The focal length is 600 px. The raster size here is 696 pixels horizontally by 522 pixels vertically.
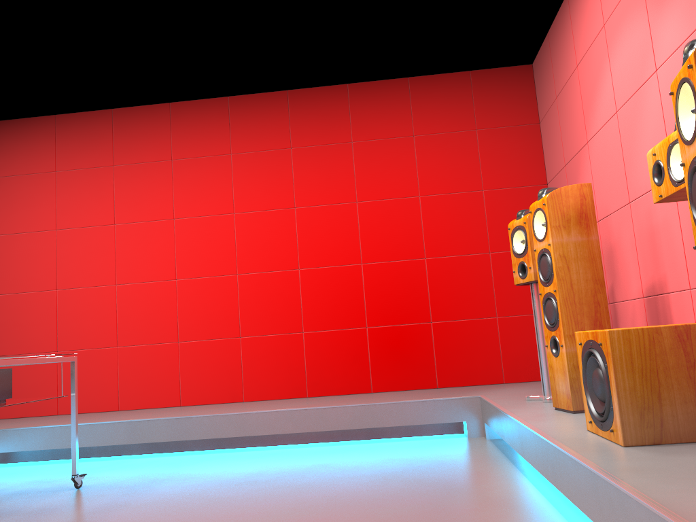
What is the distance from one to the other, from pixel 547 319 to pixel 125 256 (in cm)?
345

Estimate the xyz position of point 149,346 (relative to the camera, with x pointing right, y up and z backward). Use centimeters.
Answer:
(-158, -68, -479)

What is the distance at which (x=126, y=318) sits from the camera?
4.84 meters

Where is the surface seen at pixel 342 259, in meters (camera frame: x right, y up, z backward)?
(-0.05, 0.01, -4.77)

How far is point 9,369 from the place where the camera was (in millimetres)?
2864

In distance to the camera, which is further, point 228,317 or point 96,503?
point 228,317

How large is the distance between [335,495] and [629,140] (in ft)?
7.46

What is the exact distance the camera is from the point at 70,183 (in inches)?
198

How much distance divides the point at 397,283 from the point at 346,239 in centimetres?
53

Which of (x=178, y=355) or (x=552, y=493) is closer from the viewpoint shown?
(x=552, y=493)

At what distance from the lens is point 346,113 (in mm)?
4921

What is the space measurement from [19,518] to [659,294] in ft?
10.1

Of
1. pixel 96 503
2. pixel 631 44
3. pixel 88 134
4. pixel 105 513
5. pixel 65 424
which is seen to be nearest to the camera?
pixel 105 513

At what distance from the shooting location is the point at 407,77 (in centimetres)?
493

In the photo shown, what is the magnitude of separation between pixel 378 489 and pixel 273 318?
2326 millimetres

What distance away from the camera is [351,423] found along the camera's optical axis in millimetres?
3810

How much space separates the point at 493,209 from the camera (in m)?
4.72

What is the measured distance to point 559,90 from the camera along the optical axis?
421cm

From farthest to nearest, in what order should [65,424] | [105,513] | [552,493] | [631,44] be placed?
[65,424], [631,44], [105,513], [552,493]

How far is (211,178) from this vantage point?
16.2 ft

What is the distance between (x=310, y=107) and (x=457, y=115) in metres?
1.19

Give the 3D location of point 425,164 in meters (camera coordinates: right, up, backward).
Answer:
(0.62, 0.77, -4.81)

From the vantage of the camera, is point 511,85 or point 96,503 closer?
point 96,503
